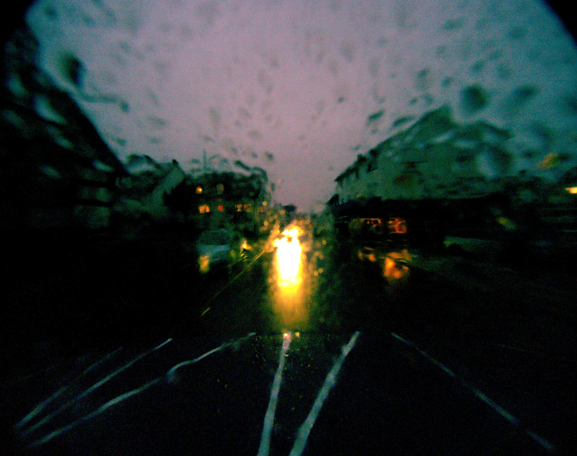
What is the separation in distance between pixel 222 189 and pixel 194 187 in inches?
226

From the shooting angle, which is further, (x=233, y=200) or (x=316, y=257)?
(x=233, y=200)

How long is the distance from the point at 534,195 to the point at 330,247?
161 ft

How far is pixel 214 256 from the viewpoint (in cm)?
643

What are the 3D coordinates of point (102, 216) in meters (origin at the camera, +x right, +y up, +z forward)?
(-6.95, 0.49, 7.51)

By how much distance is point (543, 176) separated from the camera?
42710 millimetres

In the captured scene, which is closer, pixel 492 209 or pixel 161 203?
pixel 492 209

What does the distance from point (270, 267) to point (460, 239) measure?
9608mm

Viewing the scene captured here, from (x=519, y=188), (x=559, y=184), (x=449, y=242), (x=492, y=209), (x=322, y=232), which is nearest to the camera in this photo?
(x=449, y=242)

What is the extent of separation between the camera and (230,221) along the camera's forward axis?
28.3m

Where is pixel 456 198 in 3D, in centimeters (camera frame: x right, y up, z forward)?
(1610, 310, 1957)

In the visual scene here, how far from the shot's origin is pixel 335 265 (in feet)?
27.7

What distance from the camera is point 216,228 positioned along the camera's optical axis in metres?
33.5

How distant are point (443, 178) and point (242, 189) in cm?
2675

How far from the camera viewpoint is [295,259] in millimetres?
10619

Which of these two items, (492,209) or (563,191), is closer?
(492,209)

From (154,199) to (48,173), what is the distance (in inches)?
1147

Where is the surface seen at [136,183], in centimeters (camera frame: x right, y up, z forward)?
(-2396, 730, 3177)

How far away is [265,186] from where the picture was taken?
36.6 meters

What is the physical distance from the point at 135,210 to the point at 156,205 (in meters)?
3.19

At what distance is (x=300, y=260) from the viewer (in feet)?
33.4

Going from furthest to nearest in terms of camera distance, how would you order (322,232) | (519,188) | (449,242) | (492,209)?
1. (519,188)
2. (322,232)
3. (492,209)
4. (449,242)

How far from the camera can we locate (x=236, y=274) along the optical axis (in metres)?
7.47
